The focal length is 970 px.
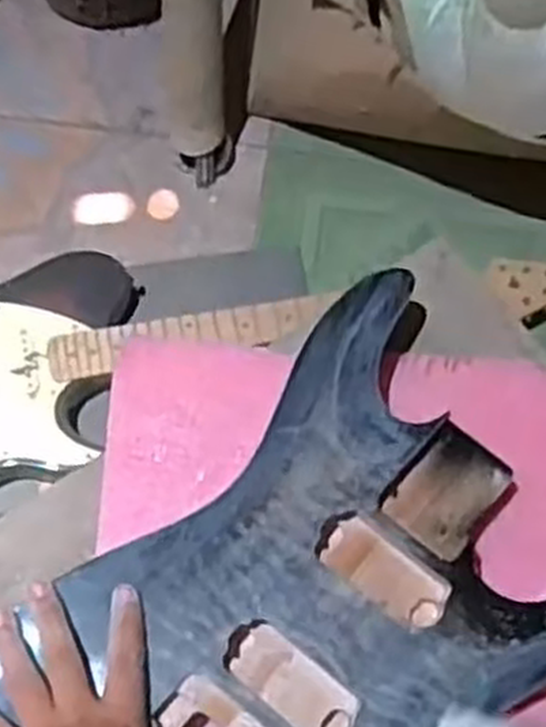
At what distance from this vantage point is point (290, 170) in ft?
4.194

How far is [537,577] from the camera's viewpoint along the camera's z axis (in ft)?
2.049

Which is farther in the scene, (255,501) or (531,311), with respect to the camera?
(531,311)

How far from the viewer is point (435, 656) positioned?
557 millimetres

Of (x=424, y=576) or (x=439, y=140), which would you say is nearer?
(x=424, y=576)

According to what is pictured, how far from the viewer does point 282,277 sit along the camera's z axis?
3.799 feet

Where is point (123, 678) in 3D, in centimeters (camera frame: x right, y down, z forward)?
(-8.4, 17.8, 52.7)

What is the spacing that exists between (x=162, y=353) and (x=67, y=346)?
0.423 metres

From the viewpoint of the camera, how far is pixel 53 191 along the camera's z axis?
1.179 meters

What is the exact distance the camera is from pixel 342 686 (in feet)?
1.855

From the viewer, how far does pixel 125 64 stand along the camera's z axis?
4.174ft

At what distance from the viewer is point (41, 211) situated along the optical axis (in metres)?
1.171

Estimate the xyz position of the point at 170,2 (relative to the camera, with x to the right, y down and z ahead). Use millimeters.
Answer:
(-110, -378, 1064)

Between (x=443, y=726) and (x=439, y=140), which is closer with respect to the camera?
(x=443, y=726)

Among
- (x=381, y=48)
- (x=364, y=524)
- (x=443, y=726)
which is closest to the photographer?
(x=443, y=726)

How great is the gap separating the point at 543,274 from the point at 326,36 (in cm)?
35.5

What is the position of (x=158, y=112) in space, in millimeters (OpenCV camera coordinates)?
(-144, -308, 1235)

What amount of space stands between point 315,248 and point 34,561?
2.122 ft

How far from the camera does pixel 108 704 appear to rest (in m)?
0.519

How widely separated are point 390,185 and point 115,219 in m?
0.348

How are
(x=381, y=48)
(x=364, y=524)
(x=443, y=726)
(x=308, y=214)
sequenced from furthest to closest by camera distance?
(x=308, y=214) → (x=381, y=48) → (x=364, y=524) → (x=443, y=726)

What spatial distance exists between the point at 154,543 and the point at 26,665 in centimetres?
10.5

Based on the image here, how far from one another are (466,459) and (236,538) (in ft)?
0.515
